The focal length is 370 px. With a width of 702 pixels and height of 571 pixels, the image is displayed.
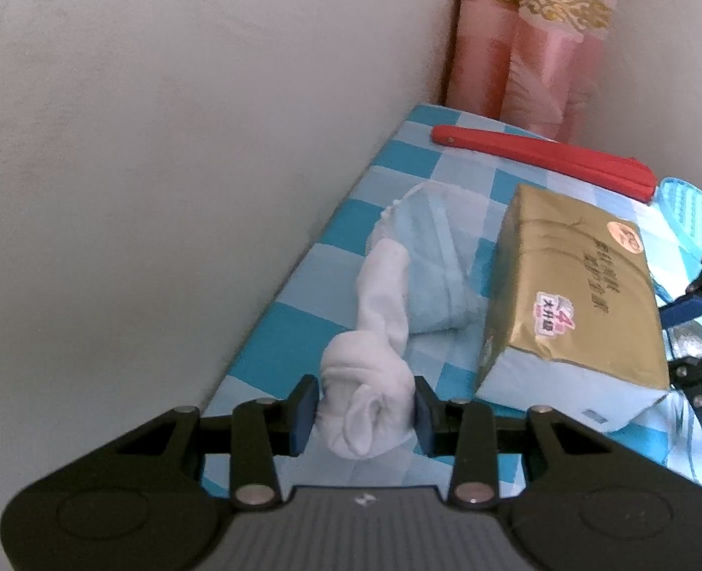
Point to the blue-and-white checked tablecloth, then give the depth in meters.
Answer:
[289, 330], 0.220 meters

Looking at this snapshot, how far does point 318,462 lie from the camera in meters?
0.169

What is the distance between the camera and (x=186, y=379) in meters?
0.167

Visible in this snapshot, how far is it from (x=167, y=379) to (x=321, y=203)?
163 millimetres

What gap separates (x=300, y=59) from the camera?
0.541ft

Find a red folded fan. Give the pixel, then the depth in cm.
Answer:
[544, 158], 34.5 cm

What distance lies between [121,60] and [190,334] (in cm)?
12.1

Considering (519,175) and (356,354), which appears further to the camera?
(519,175)

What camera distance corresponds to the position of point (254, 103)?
14.7cm

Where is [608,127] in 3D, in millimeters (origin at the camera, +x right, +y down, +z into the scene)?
(767, -485, 850)

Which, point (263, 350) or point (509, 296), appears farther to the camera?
point (263, 350)

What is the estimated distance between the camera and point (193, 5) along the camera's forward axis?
0.293ft

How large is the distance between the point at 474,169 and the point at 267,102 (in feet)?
0.799

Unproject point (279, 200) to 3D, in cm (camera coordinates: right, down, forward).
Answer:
(-4.0, -4.8, 20.3)

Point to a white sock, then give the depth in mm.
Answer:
(369, 360), 137 mm

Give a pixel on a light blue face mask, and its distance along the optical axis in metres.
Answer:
[437, 265], 0.222 metres

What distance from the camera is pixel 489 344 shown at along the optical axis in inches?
7.13

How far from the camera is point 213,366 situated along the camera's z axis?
18.9cm

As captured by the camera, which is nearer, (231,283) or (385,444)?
(385,444)

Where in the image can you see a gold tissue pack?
(577,300)

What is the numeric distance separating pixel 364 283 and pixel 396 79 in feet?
0.841

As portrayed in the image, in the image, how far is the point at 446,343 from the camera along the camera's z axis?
0.215m
